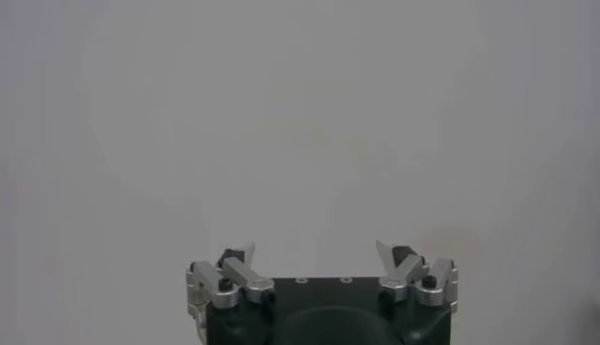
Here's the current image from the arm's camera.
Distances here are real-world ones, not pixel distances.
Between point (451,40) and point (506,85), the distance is 0.084 m.
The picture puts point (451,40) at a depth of 0.359 m.
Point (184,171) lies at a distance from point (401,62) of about 0.300 m.
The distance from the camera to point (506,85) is 0.362 m.
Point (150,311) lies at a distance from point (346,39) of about 0.437 m.
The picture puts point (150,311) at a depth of 0.422 m.
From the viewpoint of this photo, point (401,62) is 0.367 m away.
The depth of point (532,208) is 0.377 m.
